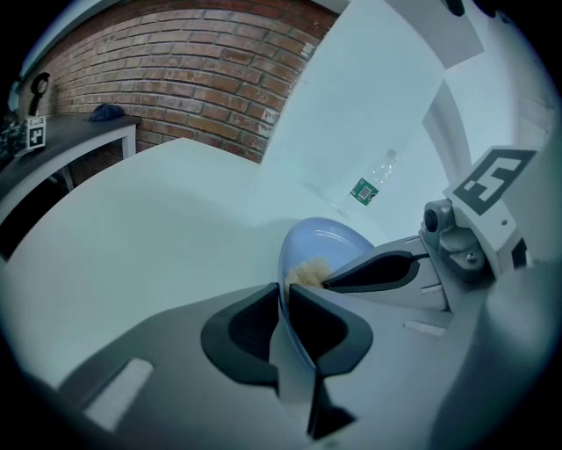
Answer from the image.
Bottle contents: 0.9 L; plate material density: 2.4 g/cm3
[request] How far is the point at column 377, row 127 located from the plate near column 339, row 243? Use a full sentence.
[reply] A string stretched from the point at column 377, row 127 to the plate near column 339, row 243 would measure 15.0 inches.
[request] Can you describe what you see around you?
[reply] A gripper with dark fingers reaches over a white table, where a second gripper is at a bluish plate with a pale, spongy-looking piece by it. A clear bottle with a green label is further back. Behind the table are a brick wall and a dark-topped table with a few things on it.
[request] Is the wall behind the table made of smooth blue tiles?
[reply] No, it's reddish-brown brick.
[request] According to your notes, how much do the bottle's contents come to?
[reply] The bottle's contents are listed as 0.9 L.
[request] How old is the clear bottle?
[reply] I can't tell the bottle's age from this photo.
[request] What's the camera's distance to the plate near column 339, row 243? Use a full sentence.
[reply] The plate near column 339, row 243 has a depth from the camera of 8.9 inches.
